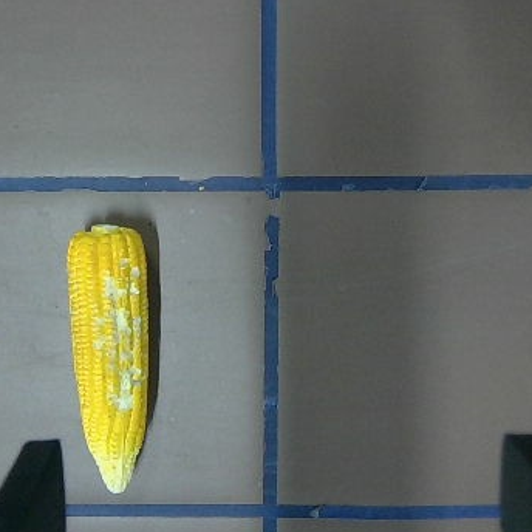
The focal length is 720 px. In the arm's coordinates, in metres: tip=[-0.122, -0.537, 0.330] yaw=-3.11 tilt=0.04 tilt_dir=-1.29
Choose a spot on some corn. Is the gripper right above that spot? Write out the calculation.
Corn: pixel (110, 351)
Going straight down, the gripper lands at: (247, 244)
Gap right in the picture ≈ -0.090 m
Gap up in the picture ≈ -0.061 m
Picture right, in the arm's axes = (cos(yaw), sin(yaw)) = (cos(-3.11), sin(-3.11)) = (-1.000, -0.032)
Picture up, in the arm's axes = (-sin(yaw), cos(yaw)) = (0.032, -1.000)
Move = gap right * picture right + gap up * picture up = -0.090 * (-1.000, -0.032) + (-0.061) * (0.032, -1.000) = (0.088, 0.064) m
Goal = tip + move = (-0.122, -0.537) + (0.088, 0.064) = (-0.034, -0.473) m
Length of the move = sqrt(0.088^2 + 0.064^2) = 0.109 m
Lined up (within 0.02 m)? 0.109 >= 0.02, so no
